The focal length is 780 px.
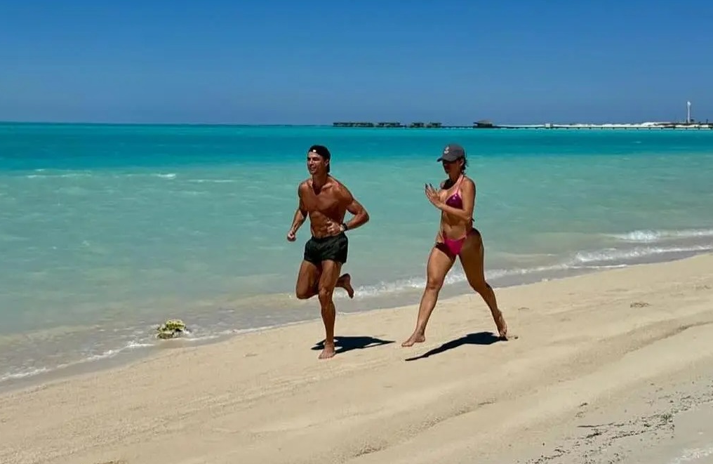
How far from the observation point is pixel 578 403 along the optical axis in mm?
4890

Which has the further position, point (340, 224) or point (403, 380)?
point (340, 224)

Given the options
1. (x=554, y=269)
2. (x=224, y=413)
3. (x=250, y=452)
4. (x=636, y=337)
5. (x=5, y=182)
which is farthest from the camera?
(x=5, y=182)

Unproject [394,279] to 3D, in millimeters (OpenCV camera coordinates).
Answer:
(548, 678, 11185)

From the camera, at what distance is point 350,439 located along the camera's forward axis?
4.57 meters

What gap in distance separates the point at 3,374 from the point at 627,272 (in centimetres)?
814

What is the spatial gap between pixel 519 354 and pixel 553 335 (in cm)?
72

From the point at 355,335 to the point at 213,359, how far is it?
155 centimetres

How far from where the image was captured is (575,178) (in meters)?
32.3

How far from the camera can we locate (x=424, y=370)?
6.00 m

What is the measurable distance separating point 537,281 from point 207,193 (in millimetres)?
15897

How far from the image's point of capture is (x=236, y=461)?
4331 millimetres

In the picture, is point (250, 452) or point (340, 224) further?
point (340, 224)

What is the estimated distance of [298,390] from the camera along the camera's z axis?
573 centimetres

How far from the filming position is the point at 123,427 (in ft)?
17.1

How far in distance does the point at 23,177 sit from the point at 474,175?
19319mm

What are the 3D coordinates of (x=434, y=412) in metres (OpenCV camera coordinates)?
(0.50, 1.15, 4.96)

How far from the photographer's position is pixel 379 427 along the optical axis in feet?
15.6

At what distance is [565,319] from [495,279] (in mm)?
3658

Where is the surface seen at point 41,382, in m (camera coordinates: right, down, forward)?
(-2.73, 1.31, 6.70)

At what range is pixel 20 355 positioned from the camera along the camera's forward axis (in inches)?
298

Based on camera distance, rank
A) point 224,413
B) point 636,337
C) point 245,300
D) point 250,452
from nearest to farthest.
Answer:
1. point 250,452
2. point 224,413
3. point 636,337
4. point 245,300

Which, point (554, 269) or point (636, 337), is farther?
point (554, 269)
